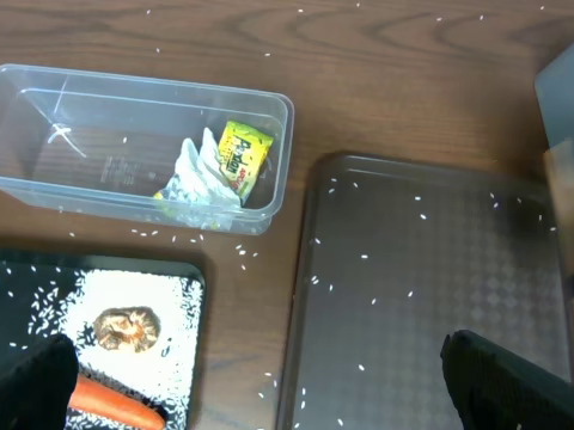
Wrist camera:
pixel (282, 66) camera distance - 52.0 cm.
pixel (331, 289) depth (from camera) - 42.1 cm.
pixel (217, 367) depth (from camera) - 39.0 cm.
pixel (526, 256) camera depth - 44.5 cm.
